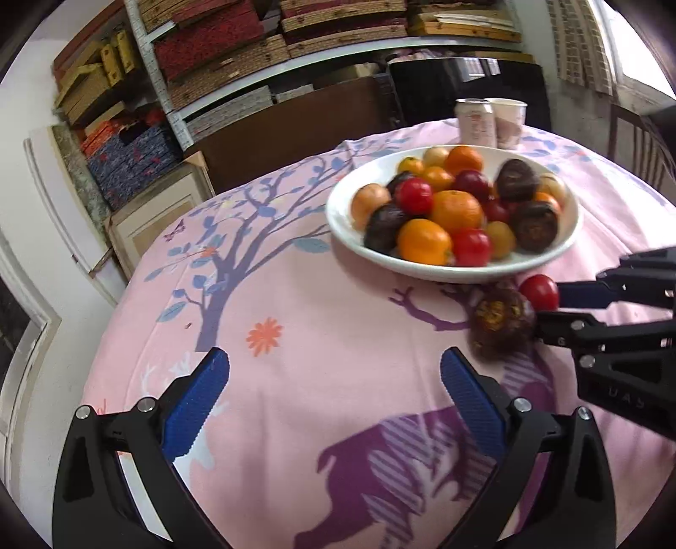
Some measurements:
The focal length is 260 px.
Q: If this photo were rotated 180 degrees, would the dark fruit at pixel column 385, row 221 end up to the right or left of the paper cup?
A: Right
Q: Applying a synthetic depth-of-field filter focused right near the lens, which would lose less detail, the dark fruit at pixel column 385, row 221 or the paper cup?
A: The dark fruit
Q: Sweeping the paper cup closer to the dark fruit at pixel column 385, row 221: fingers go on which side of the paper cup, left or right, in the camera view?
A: Right
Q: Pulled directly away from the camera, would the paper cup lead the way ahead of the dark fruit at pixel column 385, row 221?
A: Yes
